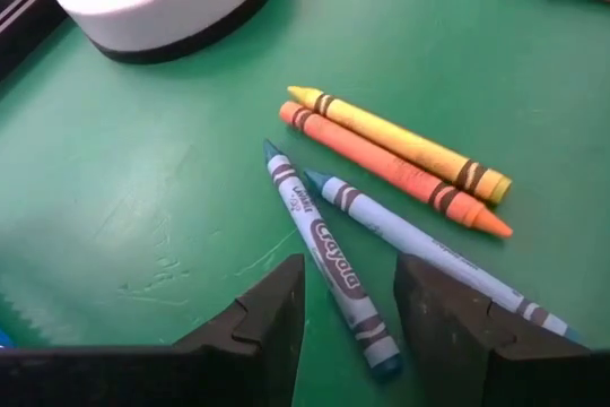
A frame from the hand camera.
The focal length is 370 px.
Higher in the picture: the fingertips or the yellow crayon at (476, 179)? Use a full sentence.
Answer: In the picture, the yellow crayon at (476, 179) appears higher than the fingertips.
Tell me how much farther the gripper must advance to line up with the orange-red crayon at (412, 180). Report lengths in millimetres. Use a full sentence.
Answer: Moving straight along its axis, the tool tip reaches the level of the orange-red crayon at (412, 180) after 12 mm.
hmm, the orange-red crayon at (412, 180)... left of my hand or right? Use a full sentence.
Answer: The lateral correction needed for the orange-red crayon at (412, 180) is to the right.
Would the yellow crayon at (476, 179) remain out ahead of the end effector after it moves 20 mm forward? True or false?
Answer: false
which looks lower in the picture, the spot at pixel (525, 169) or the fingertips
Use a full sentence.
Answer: In the picture, the fingertips appear lower than the spot at pixel (525, 169).
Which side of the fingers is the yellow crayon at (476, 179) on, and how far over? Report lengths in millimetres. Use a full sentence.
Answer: Measured sideways from the fingers, the position of the yellow crayon at (476, 179) is 36 mm right.
